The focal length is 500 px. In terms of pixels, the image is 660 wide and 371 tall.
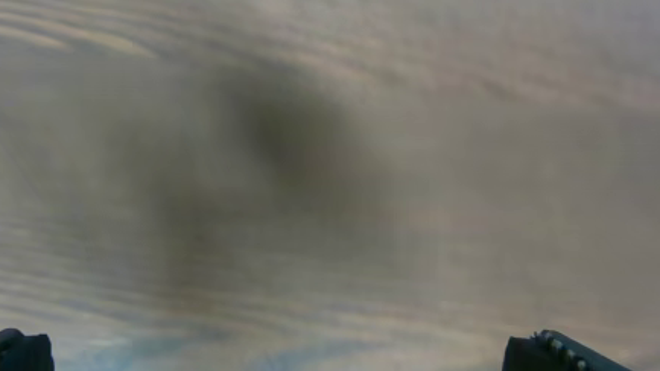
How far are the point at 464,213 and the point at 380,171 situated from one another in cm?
6.4

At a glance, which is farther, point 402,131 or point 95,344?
point 402,131

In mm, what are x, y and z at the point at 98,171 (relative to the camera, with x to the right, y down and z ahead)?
(-148, -9, 301)

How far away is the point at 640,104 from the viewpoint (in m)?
0.41

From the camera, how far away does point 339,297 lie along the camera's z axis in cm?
31.0

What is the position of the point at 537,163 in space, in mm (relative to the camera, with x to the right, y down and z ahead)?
(149, -16, 374)

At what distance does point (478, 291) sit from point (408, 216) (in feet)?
0.21

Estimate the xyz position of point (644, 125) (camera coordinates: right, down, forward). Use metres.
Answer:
(0.242, -0.047, 0.407)

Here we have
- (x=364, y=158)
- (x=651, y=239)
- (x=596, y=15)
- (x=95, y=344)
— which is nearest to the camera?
(x=95, y=344)

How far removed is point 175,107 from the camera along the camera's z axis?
1.070ft

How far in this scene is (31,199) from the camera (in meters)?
0.29

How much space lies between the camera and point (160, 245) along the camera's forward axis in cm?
29.5

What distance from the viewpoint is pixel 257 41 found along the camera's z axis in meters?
0.36

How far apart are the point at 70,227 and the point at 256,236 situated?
114 millimetres

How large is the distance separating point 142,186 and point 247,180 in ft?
0.22

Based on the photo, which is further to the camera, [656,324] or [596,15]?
[596,15]

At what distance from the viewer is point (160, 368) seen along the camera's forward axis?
10.76 inches

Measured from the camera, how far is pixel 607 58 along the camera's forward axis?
1.386 ft

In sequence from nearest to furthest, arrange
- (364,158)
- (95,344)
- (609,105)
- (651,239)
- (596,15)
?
(95,344) < (364,158) < (651,239) < (609,105) < (596,15)

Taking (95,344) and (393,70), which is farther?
(393,70)

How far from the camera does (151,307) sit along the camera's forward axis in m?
0.28

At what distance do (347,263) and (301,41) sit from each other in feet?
0.55

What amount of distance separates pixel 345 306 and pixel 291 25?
0.680 feet
